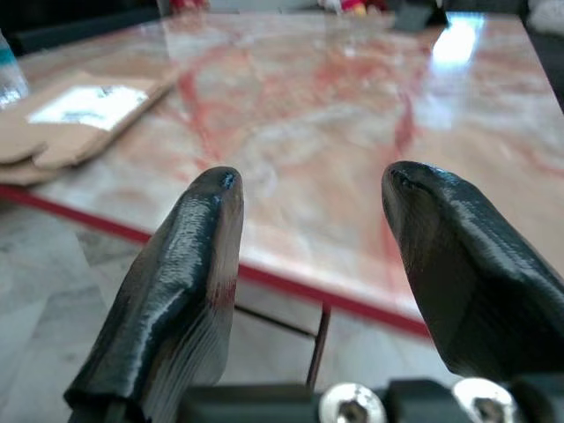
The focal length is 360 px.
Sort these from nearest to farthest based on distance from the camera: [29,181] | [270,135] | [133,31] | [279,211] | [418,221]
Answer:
[418,221]
[279,211]
[29,181]
[270,135]
[133,31]

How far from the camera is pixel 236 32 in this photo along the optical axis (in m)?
0.782

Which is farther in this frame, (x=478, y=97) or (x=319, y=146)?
(x=478, y=97)

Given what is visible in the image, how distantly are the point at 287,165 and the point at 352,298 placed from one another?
0.464ft

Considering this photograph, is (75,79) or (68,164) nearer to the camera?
(68,164)

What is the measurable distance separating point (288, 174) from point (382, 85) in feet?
0.782

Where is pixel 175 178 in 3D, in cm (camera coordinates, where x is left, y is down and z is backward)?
(8.3, -2.2, -29.2)

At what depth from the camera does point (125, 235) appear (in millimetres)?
251

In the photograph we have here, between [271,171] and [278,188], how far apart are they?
25mm

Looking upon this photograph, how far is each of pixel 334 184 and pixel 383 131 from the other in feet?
0.346

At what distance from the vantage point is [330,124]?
0.358m

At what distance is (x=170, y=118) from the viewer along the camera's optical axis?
0.394 m

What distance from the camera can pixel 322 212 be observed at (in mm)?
245

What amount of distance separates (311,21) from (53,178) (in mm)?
729

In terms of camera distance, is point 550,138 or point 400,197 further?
point 550,138

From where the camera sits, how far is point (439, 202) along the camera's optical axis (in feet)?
0.225

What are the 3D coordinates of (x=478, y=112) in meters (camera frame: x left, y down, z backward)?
(-0.210, -0.096, -0.368)

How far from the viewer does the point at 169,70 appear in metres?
0.502

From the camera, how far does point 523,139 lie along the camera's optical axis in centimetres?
31.6

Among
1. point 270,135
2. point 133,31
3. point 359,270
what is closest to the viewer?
point 359,270

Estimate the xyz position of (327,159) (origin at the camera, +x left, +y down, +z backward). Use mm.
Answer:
(-43, -39, -303)

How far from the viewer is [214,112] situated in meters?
0.401

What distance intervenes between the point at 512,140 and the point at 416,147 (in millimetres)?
88
